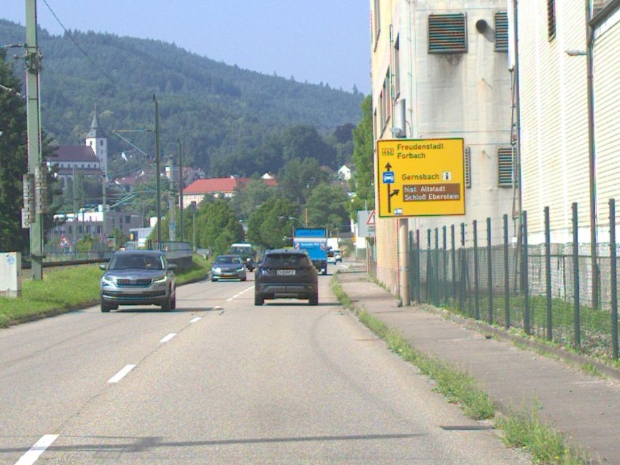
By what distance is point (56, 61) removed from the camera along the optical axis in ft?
240

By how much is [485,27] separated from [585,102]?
20.6 m

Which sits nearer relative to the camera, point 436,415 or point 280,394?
point 436,415

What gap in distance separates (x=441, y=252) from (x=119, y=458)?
3989 cm

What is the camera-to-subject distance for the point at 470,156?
57.9m

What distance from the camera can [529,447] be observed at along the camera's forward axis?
1763 cm

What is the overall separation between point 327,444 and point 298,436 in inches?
30.3

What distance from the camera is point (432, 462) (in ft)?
53.9

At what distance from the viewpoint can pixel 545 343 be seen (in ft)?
105

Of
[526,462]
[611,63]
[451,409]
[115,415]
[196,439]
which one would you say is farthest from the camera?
[611,63]

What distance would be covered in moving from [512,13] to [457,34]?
5.29 feet

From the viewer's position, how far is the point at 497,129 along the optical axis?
63.2 meters

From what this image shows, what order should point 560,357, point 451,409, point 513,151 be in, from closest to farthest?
point 451,409
point 560,357
point 513,151

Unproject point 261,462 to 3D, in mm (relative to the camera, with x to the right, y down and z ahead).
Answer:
(-348, 1643, 16345)

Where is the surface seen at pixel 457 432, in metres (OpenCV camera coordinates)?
(1.25, 1.69, 19.30)

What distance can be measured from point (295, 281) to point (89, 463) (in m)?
49.5

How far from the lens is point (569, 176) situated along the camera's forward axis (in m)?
46.4

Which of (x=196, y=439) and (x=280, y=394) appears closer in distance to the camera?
(x=196, y=439)

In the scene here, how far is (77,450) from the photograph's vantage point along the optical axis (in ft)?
56.6

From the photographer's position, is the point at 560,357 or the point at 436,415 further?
the point at 560,357

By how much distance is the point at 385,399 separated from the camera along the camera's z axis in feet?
77.3

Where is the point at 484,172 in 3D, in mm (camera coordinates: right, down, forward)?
(4442, -1518, 57908)

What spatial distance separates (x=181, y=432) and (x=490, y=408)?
397 cm
